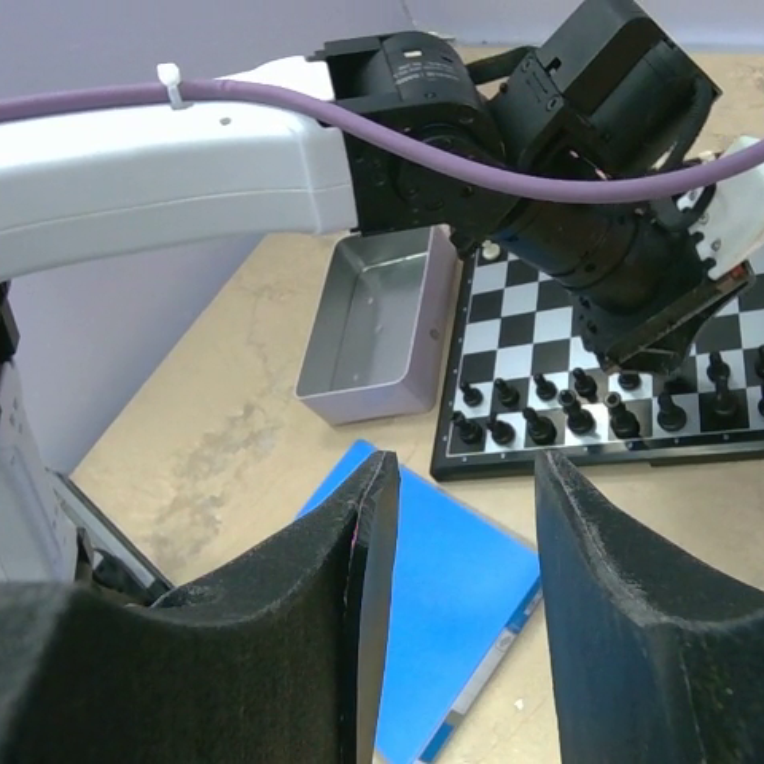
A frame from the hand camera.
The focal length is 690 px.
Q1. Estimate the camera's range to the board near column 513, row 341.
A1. About 56.9cm.

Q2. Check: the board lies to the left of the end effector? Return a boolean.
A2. False

